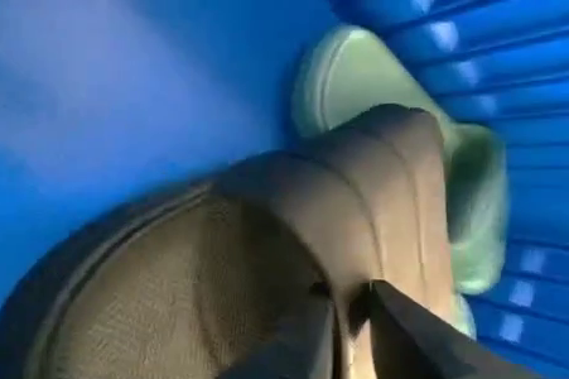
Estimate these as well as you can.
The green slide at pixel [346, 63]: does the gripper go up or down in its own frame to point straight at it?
up

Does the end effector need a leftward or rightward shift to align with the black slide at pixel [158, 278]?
left

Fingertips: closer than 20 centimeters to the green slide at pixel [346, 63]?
Yes

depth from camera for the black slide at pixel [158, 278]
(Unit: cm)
15.5

